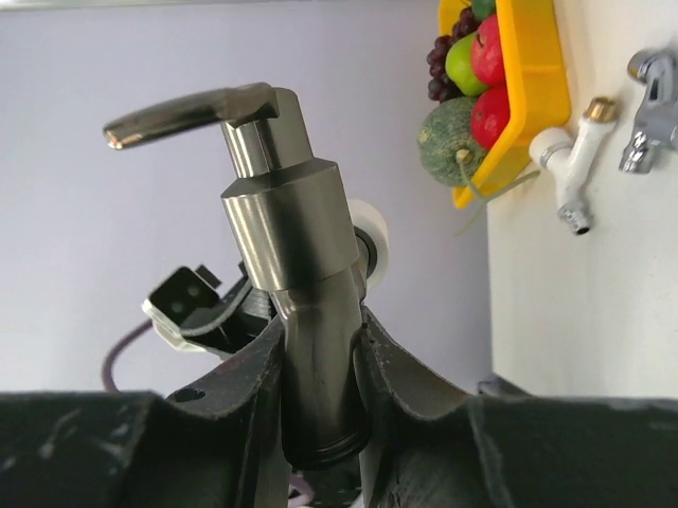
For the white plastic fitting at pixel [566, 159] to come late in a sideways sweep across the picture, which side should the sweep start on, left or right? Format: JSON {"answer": "left"}
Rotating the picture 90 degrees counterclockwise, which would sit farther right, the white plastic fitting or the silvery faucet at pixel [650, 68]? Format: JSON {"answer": "the white plastic fitting"}
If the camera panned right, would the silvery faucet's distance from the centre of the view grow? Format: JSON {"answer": "no"}
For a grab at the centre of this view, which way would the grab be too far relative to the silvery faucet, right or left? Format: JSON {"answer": "left"}
